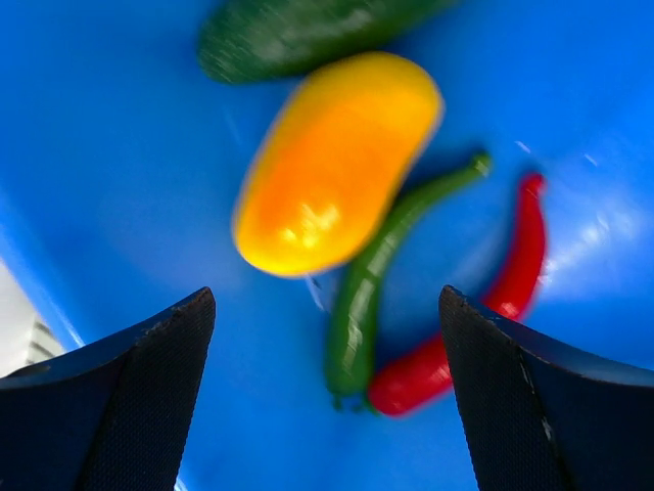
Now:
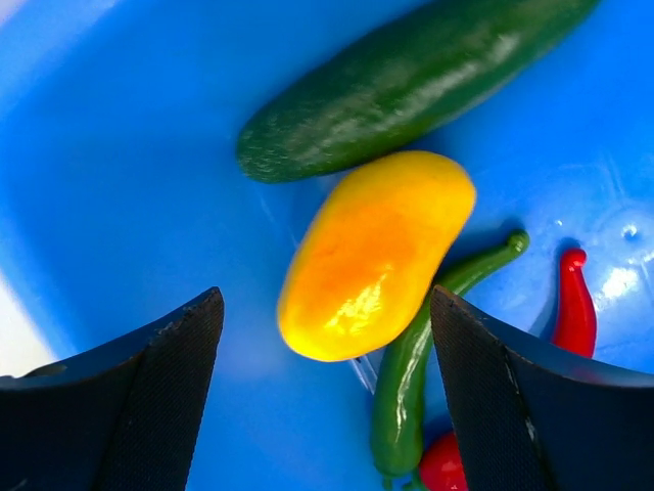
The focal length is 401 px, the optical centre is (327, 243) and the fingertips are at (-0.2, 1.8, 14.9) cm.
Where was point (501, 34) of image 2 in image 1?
out of view
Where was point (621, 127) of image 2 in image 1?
[595, 46]
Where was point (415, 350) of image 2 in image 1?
[374, 272]
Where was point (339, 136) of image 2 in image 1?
[305, 30]
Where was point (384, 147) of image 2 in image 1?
[351, 46]
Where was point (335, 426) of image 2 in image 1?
[290, 344]
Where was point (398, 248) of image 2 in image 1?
[360, 158]
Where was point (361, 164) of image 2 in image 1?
[325, 64]
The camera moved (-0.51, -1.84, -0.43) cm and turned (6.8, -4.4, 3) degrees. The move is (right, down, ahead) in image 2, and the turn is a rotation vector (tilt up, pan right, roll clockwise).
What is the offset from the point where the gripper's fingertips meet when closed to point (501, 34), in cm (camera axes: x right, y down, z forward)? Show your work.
Match in image 1: out of view, so can't triangulate
Depth ≈ 14.6 cm
Right of the camera = (x - centre x) * depth / focal length = (501 - 327) * 14.6 / 401 = 6.3 cm
Down from the camera = (y - centre y) * depth / focal length = (34 - 243) * 14.6 / 401 = -7.6 cm
Offset = (right, down, depth) - fingertips = (6.3, -7.6, 14.6) - (-0.2, 1.8, 14.9) = (6.5, -9.4, -0.3) cm
Between the fingers? no
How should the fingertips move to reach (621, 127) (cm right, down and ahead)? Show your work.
Match in image 1: (595, 46)
Lens distortion: small
With the camera's turn undone = (595, 46) rotated by (-6.8, 4.4, -3) degrees = (616, 79)
Parallax in y = 79 - 127 = -48 px
Pixels from centre = 79 - 243 = -164 px
Depth = (focal length * move down - pixels from centre * move ahead) / parallax = (401 * (-1.84) - (-164) * (-0.43)) / (-48) = (-737.84 - 70.52) / (-48) = -808.36 / (-48) = 16.8 cm
Right of the camera ≈ 12.5 cm
Down from the camera ≈ -4.9 cm
Offset = (right, down, depth) - fingertips = (12.5, -4.9, 16.8) - (-0.2, 1.8, 14.9) = (12.7, -6.7, 1.9) cm
Between the fingers? no
